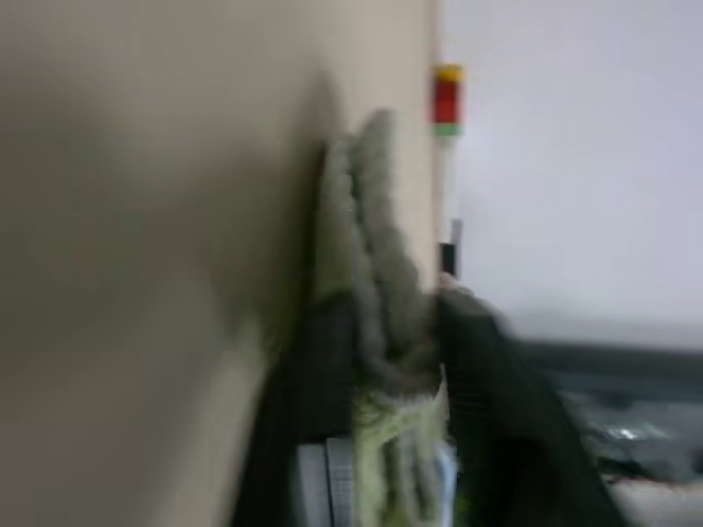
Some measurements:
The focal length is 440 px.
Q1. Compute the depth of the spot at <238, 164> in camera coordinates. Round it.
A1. 9cm

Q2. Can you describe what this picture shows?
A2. A blurry close-up shows dark gripper fingers around a grey, folded cloth-like item against a beige surface, with a pale area and a small red, yellow and green object to the right.

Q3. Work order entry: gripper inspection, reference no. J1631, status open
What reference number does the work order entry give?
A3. J1631

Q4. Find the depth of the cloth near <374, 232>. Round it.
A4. 10cm

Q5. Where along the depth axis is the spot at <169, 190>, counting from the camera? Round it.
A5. 8cm

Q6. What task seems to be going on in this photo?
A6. Handling fabric, perhaps wiping or folding

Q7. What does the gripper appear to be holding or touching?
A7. A soft, folded cloth-like item

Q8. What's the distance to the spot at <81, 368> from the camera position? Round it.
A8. 6cm

